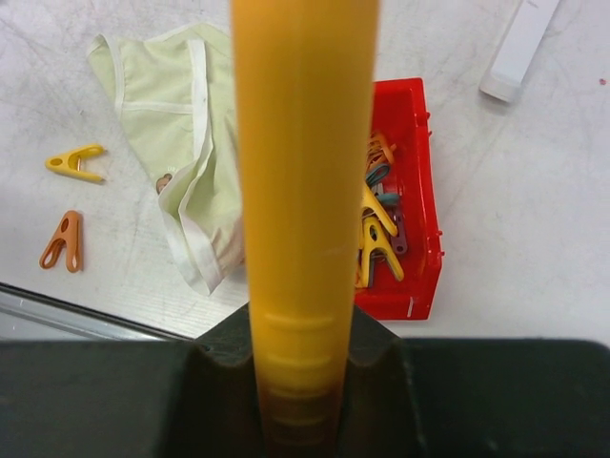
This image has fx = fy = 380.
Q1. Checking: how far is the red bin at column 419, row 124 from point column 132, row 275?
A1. Approx. 283 mm

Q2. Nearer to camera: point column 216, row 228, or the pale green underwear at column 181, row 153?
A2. Point column 216, row 228

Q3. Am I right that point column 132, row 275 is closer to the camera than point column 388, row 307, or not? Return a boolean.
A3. False

